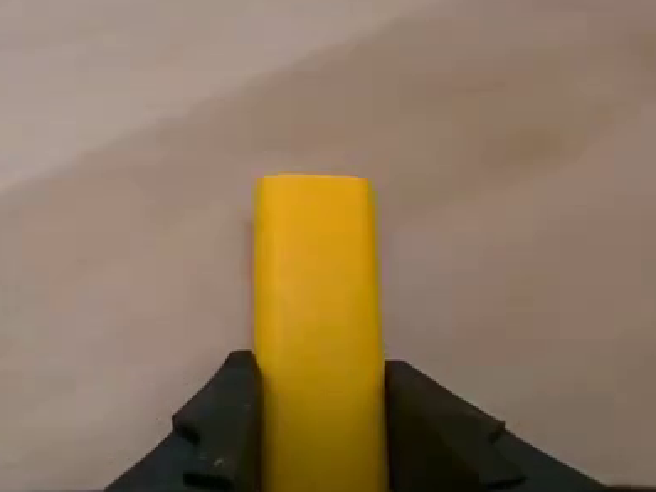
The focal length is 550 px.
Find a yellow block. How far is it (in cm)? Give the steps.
Pixel: (315, 276)
Endpoints: (261, 384), (382, 384)
Apparent size = 382 − 261 = 121 px
Physical size ≈ 2.2 cm
Distance from the camera = focal length × physical size ÷ apparent size = 550 × 2.2 ÷ 121 = 10.0 cm
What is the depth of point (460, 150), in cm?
13.0
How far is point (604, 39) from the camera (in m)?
0.139
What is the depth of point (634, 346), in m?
0.124
